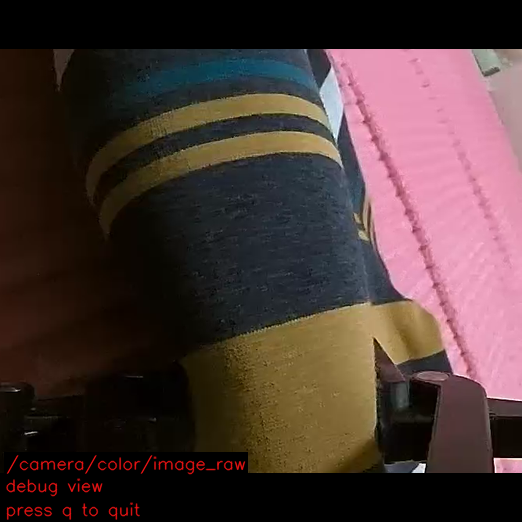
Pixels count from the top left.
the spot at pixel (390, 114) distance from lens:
51.9 cm
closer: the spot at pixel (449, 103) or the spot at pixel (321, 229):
the spot at pixel (321, 229)
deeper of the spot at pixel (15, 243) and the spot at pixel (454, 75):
the spot at pixel (454, 75)
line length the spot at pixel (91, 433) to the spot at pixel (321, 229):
5.0 cm
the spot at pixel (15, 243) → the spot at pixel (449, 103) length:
75.2 cm
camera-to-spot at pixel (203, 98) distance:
10.9 cm
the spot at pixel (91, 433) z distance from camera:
8.1 cm
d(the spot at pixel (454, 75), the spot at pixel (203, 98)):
93.2 cm
